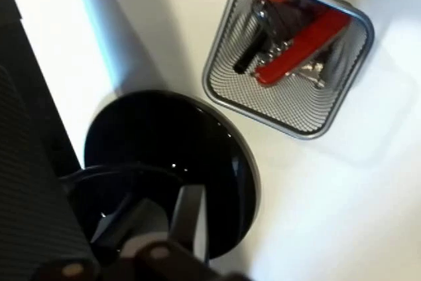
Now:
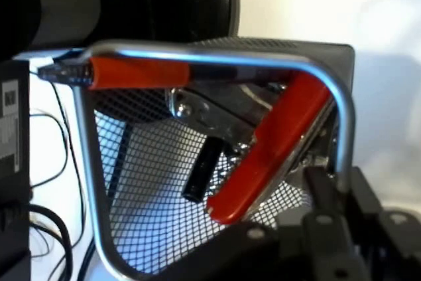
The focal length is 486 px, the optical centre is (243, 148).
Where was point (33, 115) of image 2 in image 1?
hidden
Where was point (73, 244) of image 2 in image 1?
out of view
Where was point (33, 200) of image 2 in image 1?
out of view
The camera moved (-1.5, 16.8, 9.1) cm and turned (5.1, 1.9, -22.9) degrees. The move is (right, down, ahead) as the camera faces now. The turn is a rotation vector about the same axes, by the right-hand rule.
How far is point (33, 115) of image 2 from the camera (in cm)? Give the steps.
Match in image 1: hidden, so can't triangulate
Depth by eye ~ 49.8 cm
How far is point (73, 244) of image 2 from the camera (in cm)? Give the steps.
Match in image 1: out of view, so can't triangulate
Depth by eye ~ 53.1 cm
